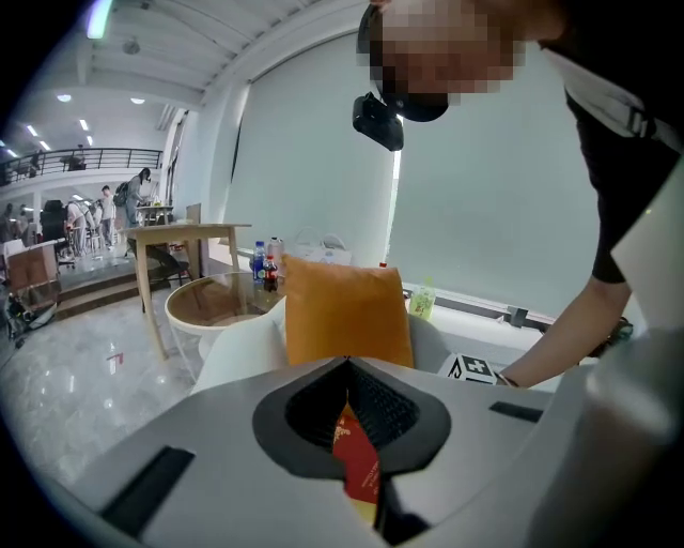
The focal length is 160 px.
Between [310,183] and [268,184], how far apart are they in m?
0.44

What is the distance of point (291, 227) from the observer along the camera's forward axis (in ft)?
3.78

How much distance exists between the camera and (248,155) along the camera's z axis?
1.21m

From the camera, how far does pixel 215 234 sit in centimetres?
81.2

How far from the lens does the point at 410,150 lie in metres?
0.69

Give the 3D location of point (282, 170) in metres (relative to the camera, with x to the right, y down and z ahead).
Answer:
(-0.472, -0.813, 1.077)

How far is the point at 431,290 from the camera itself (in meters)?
0.65

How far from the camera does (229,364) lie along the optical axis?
0.29 meters

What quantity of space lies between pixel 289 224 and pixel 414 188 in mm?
883

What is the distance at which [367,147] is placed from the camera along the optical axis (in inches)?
31.12

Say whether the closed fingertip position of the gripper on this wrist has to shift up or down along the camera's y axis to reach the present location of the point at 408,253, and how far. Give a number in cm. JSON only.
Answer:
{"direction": "up", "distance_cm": 17.6}

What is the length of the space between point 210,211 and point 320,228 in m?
1.34

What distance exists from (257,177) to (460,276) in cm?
169.6

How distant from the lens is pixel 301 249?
97.1 cm

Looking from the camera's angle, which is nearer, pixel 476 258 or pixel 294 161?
pixel 476 258

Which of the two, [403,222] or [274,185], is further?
[274,185]

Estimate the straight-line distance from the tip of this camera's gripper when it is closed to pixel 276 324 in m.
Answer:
0.33

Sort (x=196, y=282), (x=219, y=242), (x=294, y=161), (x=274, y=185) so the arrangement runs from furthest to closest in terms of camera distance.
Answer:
(x=219, y=242) → (x=274, y=185) → (x=294, y=161) → (x=196, y=282)

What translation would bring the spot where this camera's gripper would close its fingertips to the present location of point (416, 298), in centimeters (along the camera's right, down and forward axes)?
(30.8, 4.3, 55.8)

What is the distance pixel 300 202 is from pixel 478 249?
1.12 metres

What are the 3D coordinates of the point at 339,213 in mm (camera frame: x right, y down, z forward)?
(-28, -389, 969)

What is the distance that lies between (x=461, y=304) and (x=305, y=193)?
3.959 feet

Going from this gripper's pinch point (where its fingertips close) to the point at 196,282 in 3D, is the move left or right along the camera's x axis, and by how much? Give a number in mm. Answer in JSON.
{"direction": "left", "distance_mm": 765}

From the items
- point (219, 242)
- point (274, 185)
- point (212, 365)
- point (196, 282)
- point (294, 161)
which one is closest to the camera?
point (212, 365)

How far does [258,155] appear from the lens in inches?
45.43

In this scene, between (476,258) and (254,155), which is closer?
(476,258)

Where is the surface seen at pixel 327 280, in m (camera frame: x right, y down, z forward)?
(-0.038, 0.012, 0.373)
